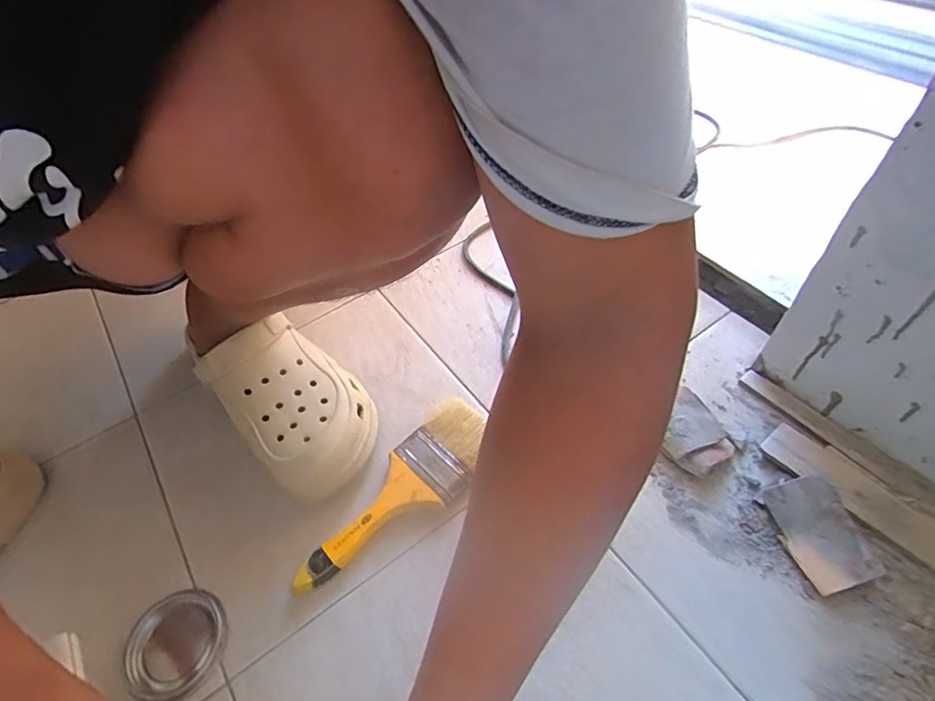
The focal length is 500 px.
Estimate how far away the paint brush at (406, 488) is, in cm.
44.6
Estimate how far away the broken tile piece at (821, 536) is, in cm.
39.6
